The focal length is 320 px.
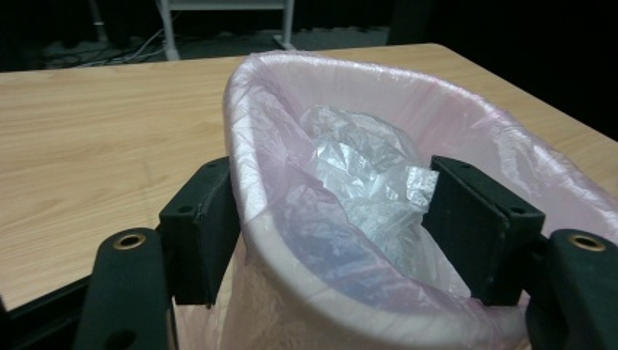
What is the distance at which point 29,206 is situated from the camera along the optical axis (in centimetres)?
25.2

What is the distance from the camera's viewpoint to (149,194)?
0.280 m

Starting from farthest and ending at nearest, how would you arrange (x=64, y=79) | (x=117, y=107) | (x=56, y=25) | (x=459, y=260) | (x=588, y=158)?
1. (x=56, y=25)
2. (x=588, y=158)
3. (x=64, y=79)
4. (x=117, y=107)
5. (x=459, y=260)

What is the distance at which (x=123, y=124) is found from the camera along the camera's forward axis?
0.345 metres

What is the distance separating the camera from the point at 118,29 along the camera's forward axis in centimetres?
183.5

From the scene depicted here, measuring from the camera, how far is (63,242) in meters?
0.234

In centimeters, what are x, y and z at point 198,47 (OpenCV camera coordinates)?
(-71.4, -82.8, 204.1)

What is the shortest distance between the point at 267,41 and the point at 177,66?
196.3 cm

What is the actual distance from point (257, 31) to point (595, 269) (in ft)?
8.218

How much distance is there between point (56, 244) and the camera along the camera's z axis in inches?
9.16

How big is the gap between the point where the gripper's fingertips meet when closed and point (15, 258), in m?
0.247

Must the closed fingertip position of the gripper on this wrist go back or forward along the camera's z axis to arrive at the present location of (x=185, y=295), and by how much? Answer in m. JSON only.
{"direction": "back", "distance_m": 0.038}

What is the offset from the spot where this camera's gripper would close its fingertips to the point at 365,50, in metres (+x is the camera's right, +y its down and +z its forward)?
(0.099, -0.250, 0.499)

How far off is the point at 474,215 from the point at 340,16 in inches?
106.73

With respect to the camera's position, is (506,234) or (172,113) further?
(172,113)

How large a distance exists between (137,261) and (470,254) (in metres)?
0.079

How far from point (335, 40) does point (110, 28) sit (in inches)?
58.19

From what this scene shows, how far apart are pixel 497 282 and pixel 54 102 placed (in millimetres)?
448

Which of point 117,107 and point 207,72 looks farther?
point 207,72

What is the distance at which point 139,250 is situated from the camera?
65 mm

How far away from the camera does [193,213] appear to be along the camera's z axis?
0.232 ft

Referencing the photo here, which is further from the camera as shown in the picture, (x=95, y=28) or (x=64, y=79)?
(x=95, y=28)

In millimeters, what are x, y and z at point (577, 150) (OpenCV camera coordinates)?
(390, -35, 455)

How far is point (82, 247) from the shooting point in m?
0.234

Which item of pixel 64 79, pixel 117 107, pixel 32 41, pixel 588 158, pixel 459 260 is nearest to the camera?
pixel 459 260

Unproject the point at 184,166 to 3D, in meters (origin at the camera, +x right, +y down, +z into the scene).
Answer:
(-0.123, -0.008, 0.312)

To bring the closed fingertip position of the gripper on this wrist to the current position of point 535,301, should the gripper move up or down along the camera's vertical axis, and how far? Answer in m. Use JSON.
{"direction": "down", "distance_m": 0.020}
